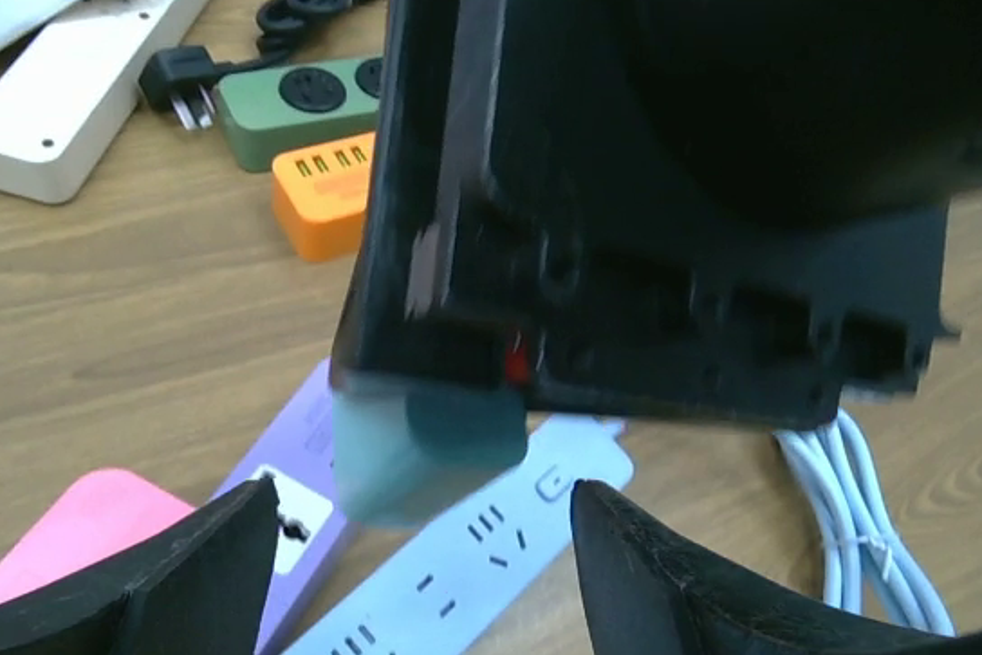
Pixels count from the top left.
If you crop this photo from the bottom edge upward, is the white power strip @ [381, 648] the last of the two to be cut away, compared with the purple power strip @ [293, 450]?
no
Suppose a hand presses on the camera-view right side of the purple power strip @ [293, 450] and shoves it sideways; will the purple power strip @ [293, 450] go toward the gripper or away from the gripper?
away from the gripper
